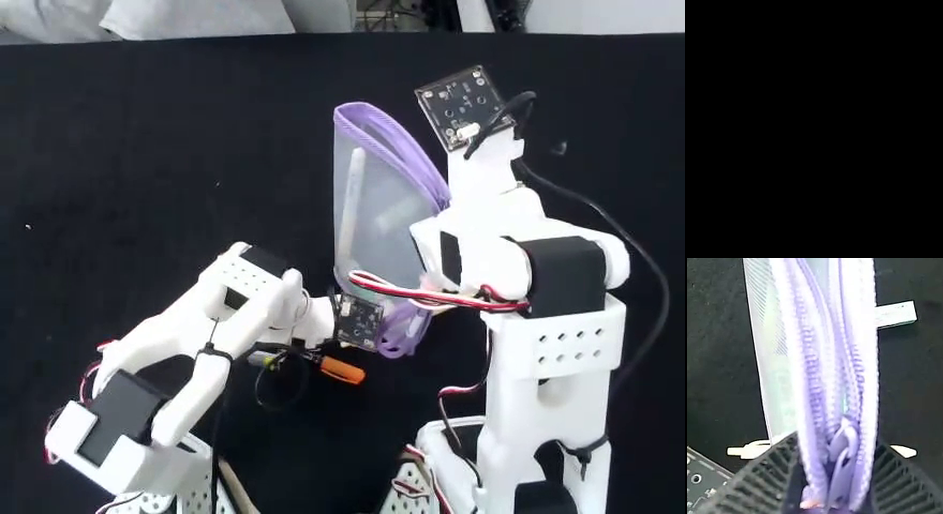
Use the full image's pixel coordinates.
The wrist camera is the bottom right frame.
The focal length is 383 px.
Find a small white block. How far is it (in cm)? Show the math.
Location: (895, 314)
Edge pixels: (894, 304), (897, 325)
Size in the image = sqrt((897 - 894)**2 + (325 - 304)**2) = 21 px
True size ~ 1.7 cm
Depth = focal length * true size / size in the image = 383 * 1.7 / 21 = 31.0 cm
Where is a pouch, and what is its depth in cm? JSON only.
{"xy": [818, 349], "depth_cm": 11.0}
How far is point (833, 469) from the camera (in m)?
0.111
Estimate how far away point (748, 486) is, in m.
0.100
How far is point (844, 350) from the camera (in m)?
0.112
